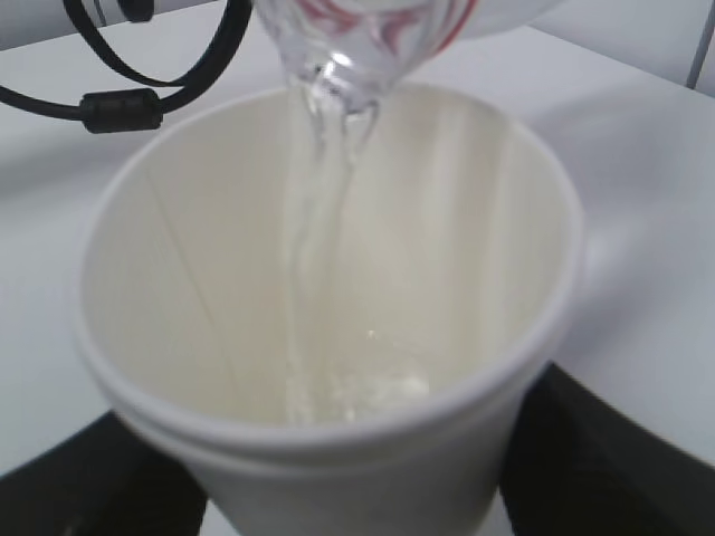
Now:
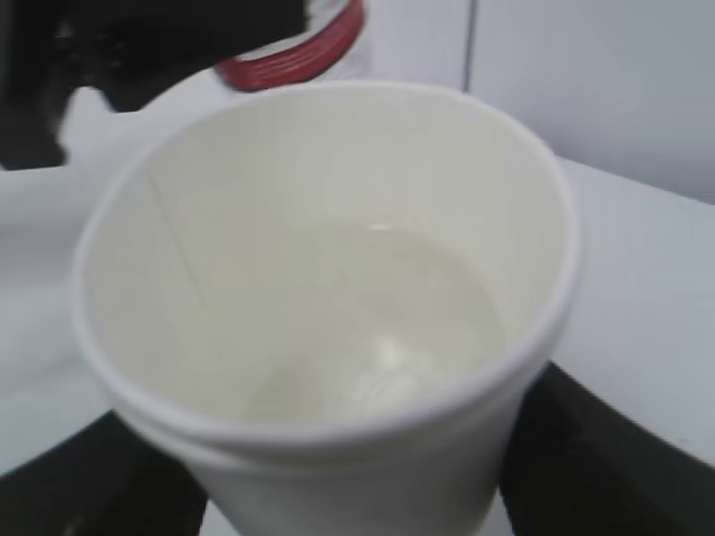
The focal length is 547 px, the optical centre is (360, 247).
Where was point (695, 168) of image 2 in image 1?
out of view
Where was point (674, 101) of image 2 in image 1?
out of view
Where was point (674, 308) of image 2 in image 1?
out of view
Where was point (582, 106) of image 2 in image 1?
out of view
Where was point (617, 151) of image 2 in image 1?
out of view
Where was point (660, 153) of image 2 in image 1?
out of view
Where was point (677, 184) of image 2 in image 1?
out of view
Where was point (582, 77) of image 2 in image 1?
out of view
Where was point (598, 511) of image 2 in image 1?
on the gripper
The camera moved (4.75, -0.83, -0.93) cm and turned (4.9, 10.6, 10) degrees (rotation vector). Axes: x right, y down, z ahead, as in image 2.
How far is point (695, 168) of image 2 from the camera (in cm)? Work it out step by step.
In image 1: out of view, so can't triangulate
Depth ≈ 32.8 cm
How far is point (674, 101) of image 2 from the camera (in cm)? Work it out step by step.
In image 1: out of view, so can't triangulate
Depth ≈ 32.0 cm
